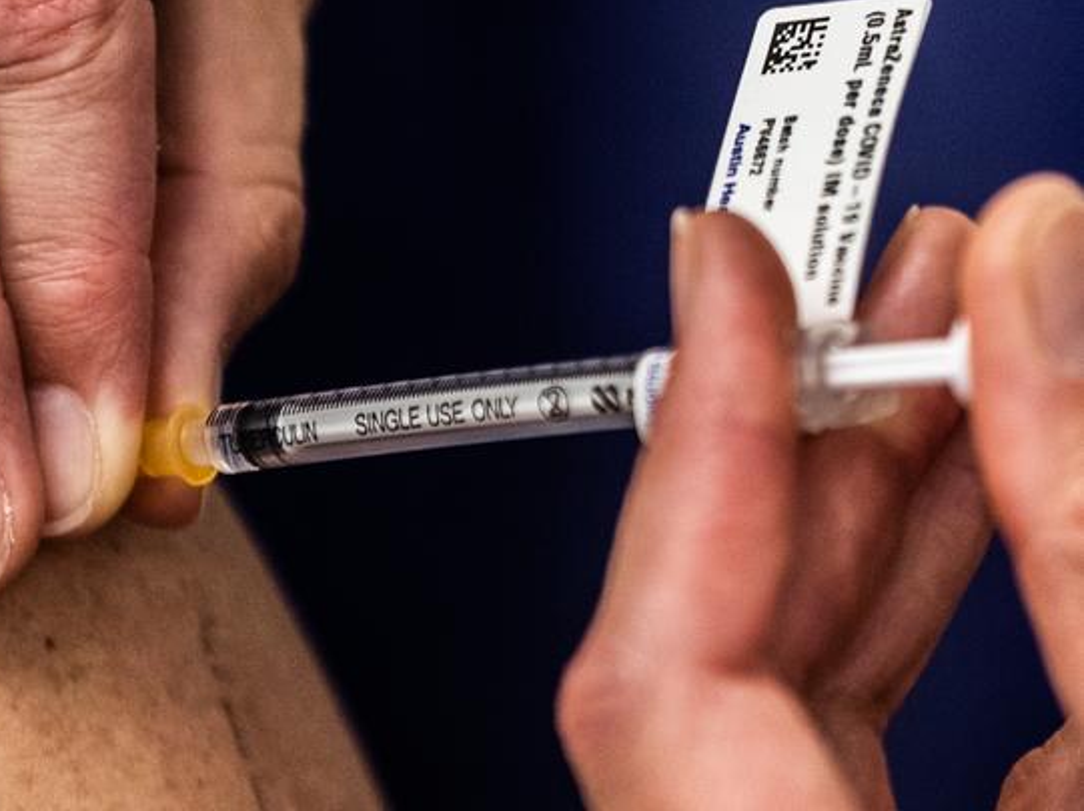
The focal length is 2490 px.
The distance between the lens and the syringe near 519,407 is 28.3 centimeters.
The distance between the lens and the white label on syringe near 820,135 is 26.1 centimeters.
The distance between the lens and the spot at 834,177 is 25.7 centimeters.
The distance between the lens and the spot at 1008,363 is 22.6 centimeters.
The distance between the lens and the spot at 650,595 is 23.2 centimeters.
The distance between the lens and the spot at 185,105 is 32.7 centimeters.
